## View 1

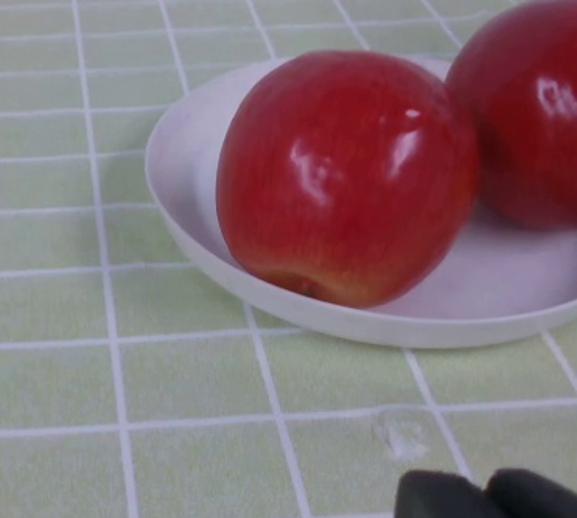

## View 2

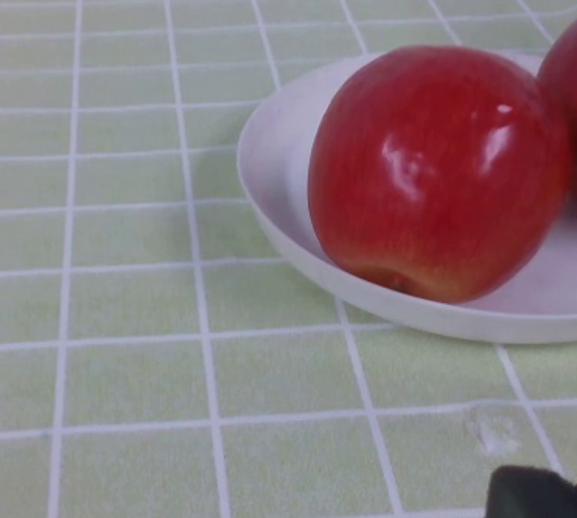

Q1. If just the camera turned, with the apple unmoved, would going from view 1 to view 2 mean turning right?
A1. no

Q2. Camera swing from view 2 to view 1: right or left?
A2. right

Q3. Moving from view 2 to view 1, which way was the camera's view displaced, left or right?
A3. right

